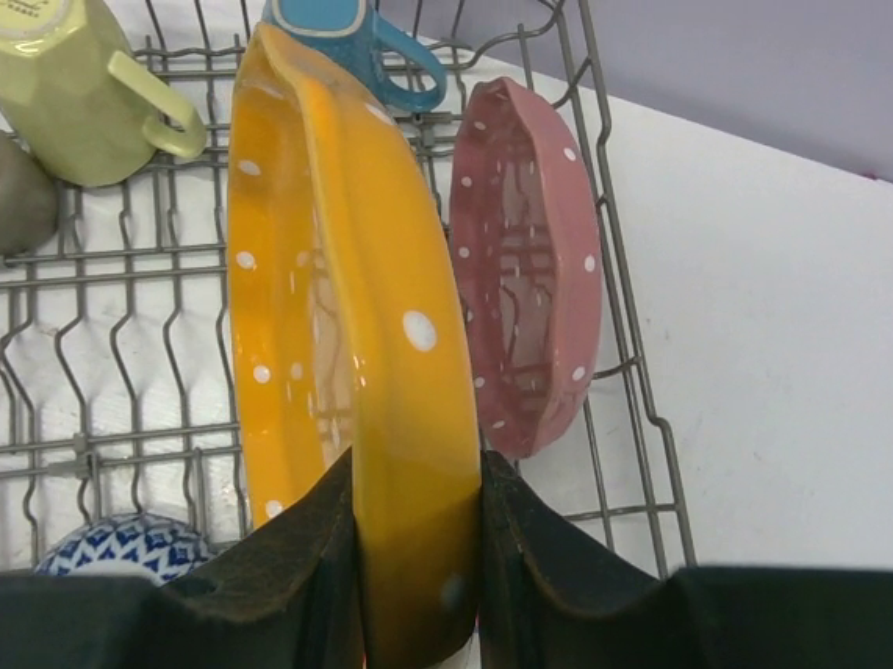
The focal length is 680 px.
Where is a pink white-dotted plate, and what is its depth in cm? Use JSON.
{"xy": [545, 238], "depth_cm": 27.4}
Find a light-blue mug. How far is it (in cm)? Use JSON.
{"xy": [351, 42], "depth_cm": 36.1}
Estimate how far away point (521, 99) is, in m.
0.296
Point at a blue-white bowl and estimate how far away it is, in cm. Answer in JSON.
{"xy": [149, 546], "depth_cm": 35.8}
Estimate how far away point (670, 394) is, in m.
0.468
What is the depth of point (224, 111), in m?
0.457
